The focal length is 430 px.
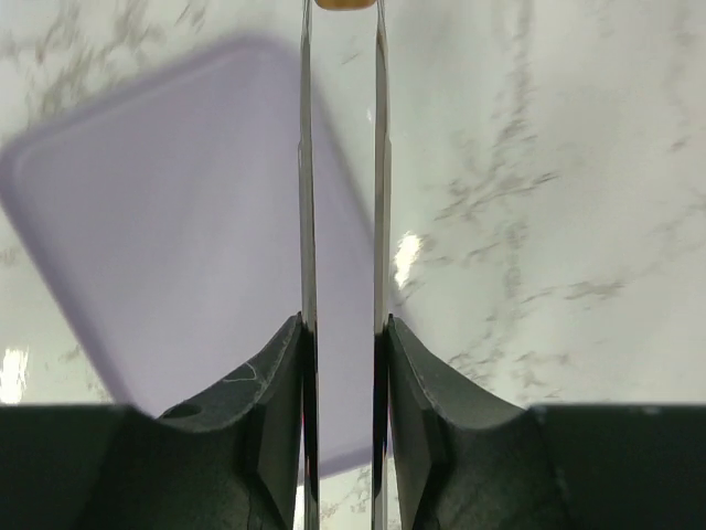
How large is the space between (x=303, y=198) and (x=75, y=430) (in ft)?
0.854

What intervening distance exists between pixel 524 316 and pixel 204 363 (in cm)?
23.7

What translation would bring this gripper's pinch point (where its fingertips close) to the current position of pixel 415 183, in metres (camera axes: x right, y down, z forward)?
(0.045, -0.075, 0.139)

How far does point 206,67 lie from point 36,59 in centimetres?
11.3

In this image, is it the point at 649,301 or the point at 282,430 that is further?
the point at 649,301

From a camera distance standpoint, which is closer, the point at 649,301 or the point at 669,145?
the point at 669,145

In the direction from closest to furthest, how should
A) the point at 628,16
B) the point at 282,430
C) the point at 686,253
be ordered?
the point at 282,430 < the point at 628,16 < the point at 686,253

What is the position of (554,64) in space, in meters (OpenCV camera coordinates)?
(0.128, -0.126, 0.269)

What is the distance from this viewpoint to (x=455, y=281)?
30.3 centimetres

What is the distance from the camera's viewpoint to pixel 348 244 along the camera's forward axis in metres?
0.297

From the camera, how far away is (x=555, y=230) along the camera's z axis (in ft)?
0.960

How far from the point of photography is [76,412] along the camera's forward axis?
0.035 m

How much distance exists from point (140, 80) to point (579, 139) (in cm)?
28.8

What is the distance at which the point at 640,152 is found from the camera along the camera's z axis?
0.279m

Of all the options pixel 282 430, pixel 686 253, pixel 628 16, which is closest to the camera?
pixel 282 430

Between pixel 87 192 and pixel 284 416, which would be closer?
pixel 284 416

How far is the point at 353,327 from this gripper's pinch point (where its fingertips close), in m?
0.163

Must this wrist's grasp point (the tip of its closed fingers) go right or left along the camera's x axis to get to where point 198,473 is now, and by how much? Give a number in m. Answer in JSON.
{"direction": "left", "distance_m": 0.016}

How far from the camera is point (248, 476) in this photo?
2.47 inches

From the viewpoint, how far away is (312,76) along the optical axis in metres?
0.274

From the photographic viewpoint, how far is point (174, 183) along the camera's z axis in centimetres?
29.1

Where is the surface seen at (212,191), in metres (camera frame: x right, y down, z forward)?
(-0.094, -0.050, 0.291)

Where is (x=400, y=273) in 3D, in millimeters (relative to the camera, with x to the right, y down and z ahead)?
(35, 5, 302)

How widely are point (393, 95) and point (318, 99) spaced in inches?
1.90

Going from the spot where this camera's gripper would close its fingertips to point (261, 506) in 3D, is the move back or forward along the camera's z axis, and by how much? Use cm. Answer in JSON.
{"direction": "back", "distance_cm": 7.7}

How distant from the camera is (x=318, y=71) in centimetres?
27.4

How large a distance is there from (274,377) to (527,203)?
248 millimetres
